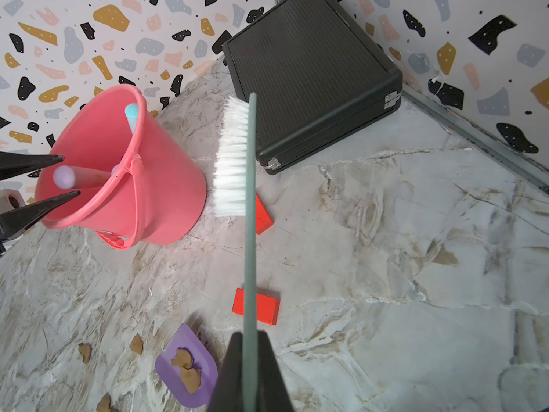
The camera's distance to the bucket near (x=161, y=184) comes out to 32.4 centimetres.
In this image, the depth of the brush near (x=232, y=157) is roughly 12.1 centimetres.
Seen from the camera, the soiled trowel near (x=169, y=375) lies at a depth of 32.2 centimetres.
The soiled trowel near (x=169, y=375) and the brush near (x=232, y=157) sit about 33.2 centimetres from each other.
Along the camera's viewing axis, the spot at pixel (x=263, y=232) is 37.0 centimetres out.
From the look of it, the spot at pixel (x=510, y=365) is 23.8 centimetres from the camera.
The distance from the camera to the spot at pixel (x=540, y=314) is 24.4 centimetres.
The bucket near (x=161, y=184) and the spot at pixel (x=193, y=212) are 8.7 centimetres apart.
